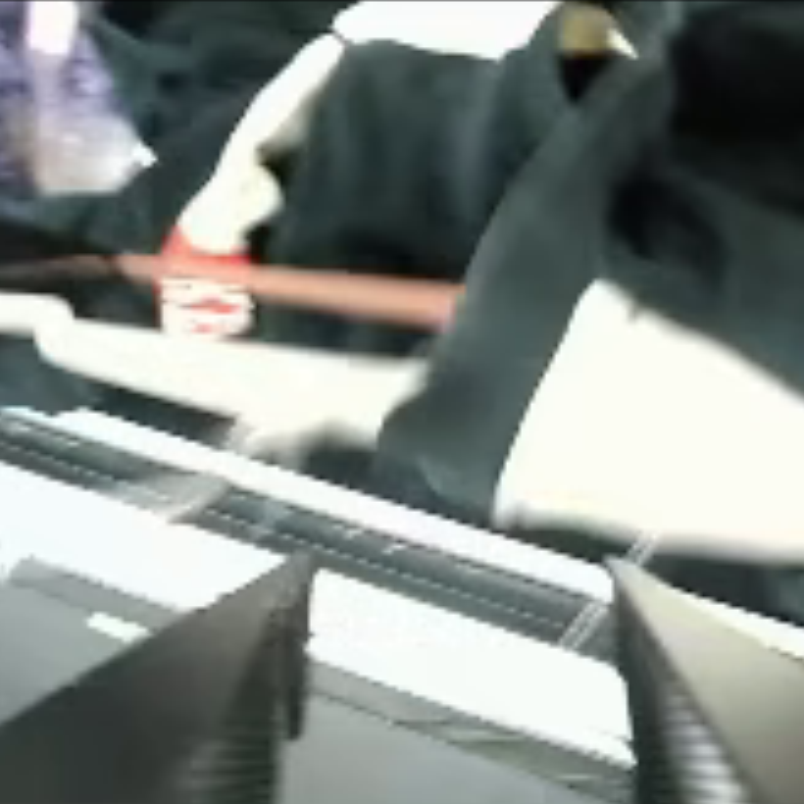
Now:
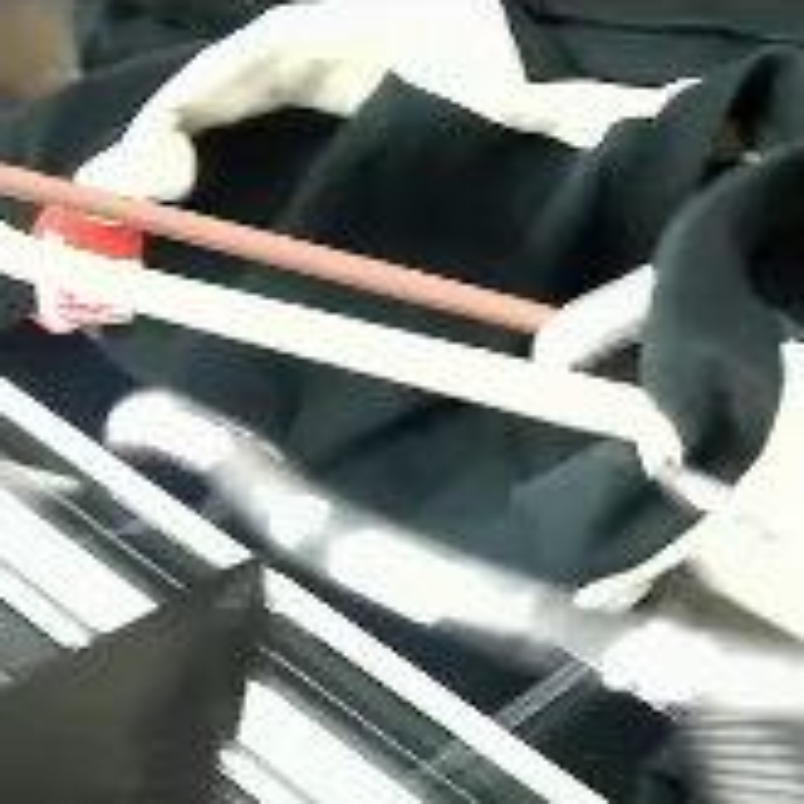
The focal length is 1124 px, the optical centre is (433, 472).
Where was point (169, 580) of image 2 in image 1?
[309, 558]
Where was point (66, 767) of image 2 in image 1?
on the gripper
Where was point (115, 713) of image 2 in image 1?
on the gripper
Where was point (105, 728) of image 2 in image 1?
on the gripper
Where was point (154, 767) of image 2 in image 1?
on the gripper
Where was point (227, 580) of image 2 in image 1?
on the gripper
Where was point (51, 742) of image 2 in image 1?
on the gripper
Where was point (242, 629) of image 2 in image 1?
on the gripper
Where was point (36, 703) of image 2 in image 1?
on the gripper
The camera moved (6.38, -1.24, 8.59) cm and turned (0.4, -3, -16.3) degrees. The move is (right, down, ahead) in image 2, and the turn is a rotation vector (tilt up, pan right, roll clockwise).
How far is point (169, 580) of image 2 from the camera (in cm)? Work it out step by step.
Same point in image 1: (309, 558)
Lens distortion: small
Corrected for the turn = (309, 558) rotated by (-0.4, 3, 16.3) degrees = (347, 536)
Parallax in x = 347 − 169 = 178 px
Pixels from centre = 347 − 433 = -86 px
Depth = (focal length × move right − pixels from centre × move ahead) ÷ parallax = (1124 × 6.38 − (-86) × 8.59) ÷ 178 = (7171.12 − (-738.74)) ÷ 178 = 7909.86 ÷ 178 = 44.4 cm
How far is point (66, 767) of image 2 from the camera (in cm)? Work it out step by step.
Same point in image 1: it moves with the camera, so can't triangulate
Estimated depth ≈ 10.0 cm
